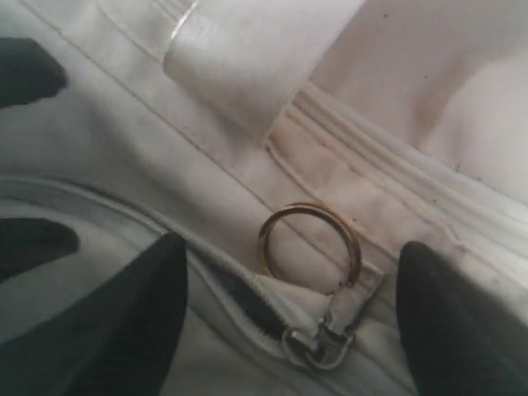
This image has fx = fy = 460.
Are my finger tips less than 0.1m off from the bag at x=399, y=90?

Yes.

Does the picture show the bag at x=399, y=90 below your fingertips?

No.

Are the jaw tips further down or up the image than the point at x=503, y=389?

Up.

